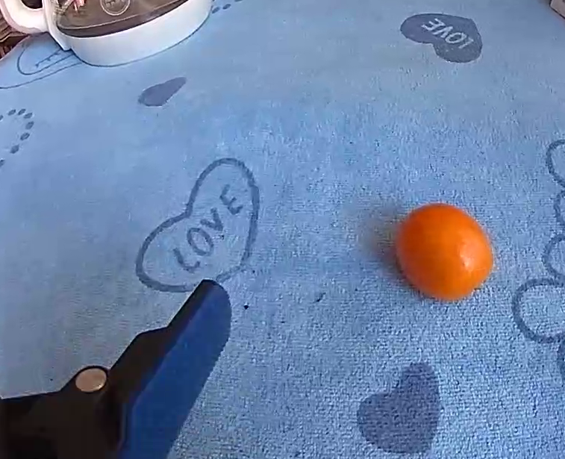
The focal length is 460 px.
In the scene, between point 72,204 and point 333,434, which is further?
point 72,204

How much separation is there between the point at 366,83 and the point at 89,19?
22.3 centimetres

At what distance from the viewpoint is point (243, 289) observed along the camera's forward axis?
20.3 cm

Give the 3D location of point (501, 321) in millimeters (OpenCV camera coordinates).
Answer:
(88, 41, 173)

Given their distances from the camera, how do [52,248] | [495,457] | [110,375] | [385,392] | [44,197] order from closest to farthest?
[110,375] → [495,457] → [385,392] → [52,248] → [44,197]

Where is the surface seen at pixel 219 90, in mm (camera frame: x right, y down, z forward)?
(-44, -89, 292)

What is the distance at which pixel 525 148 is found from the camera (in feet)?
0.738

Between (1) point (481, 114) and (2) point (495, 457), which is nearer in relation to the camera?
(2) point (495, 457)

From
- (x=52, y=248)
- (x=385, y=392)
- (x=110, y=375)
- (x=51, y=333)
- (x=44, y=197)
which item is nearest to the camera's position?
(x=110, y=375)

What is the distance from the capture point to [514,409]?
150 millimetres

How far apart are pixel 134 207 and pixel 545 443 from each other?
8.67 inches

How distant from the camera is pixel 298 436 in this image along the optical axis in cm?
16.0

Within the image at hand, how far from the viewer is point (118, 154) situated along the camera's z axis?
265 millimetres

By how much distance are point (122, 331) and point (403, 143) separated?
0.174 metres

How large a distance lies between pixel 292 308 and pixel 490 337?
0.083m

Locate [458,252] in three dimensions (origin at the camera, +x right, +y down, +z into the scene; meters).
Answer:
(0.066, 0.010, 0.166)

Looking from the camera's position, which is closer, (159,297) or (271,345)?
(271,345)

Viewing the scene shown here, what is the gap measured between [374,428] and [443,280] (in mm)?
63

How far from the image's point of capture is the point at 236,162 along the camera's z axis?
0.818 feet

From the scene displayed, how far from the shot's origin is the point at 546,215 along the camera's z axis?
0.198 meters

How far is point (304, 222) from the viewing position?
0.720 ft

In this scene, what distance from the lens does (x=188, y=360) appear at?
0.097 m

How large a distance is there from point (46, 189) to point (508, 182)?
0.264 m
